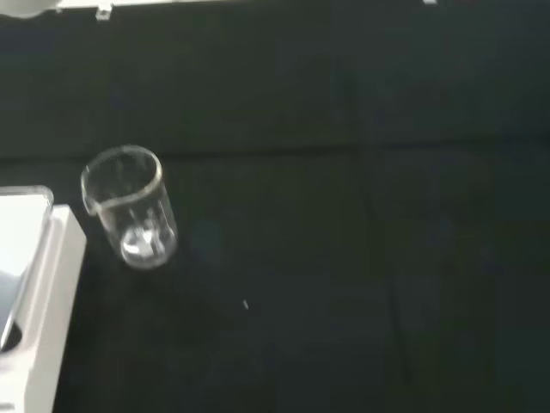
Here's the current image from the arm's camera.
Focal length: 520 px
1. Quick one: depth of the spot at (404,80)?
It's 68.8 centimetres away.
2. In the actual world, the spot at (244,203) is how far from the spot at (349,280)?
roughly 14.1 centimetres
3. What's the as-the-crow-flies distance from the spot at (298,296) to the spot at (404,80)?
Roughly 35.2 centimetres.
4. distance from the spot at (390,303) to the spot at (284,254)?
I'd say 11.1 centimetres.
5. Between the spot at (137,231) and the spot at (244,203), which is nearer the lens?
The spot at (137,231).
